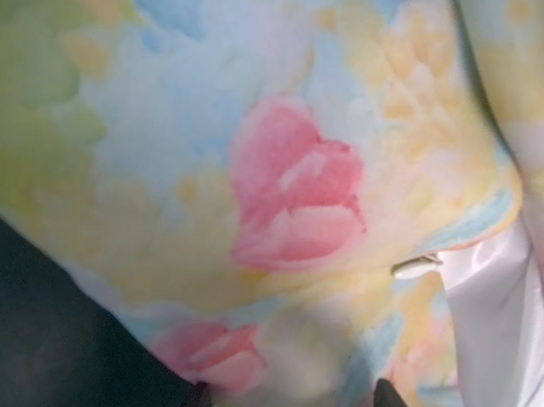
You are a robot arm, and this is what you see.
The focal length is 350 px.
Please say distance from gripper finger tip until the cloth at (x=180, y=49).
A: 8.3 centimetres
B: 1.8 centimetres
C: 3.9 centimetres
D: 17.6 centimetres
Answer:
A
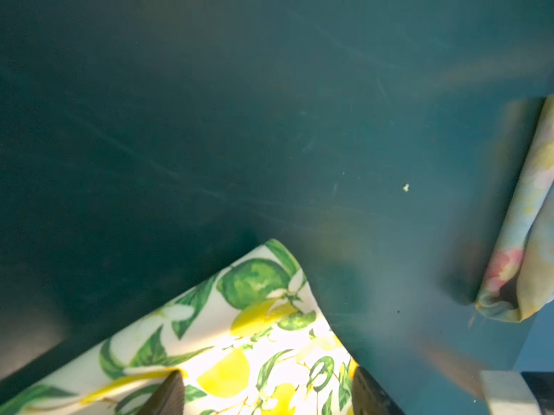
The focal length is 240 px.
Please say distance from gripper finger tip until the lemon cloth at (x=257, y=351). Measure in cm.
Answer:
0.7 centimetres
